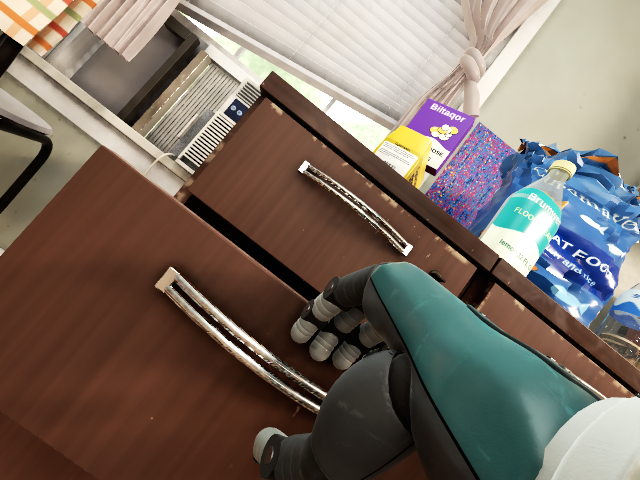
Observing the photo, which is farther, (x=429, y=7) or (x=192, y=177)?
(x=429, y=7)

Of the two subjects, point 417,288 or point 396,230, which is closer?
point 417,288

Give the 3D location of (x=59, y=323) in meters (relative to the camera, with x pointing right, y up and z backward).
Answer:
(-0.166, -0.053, -0.195)

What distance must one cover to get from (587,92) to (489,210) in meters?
0.834

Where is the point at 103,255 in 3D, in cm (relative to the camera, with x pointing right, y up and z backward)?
(-14.2, -1.0, -20.0)

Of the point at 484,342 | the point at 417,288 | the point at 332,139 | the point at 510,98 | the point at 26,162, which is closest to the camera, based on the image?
the point at 484,342

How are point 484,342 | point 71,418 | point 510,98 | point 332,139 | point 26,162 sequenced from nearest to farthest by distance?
point 484,342 < point 71,418 < point 332,139 < point 26,162 < point 510,98

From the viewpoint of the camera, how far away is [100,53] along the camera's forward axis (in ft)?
3.299

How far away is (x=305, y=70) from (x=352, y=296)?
104.9 cm

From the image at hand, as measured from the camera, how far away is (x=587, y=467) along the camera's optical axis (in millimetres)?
49

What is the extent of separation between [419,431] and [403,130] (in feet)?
1.405

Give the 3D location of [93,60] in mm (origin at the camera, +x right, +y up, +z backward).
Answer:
(-743, 589, -1002)

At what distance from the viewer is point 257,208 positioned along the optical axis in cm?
37.3

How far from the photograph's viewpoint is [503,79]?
1.084 metres

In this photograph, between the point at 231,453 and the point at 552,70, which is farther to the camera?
the point at 552,70

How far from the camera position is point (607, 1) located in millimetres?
1145

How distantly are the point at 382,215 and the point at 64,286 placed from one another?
31.7cm

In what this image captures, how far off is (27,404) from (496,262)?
0.472 metres

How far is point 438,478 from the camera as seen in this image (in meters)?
0.069

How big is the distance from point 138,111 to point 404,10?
38.58 inches

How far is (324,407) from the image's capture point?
4.03 inches

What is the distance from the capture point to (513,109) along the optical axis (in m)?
1.082

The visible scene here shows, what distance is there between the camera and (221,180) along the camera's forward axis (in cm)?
37.0
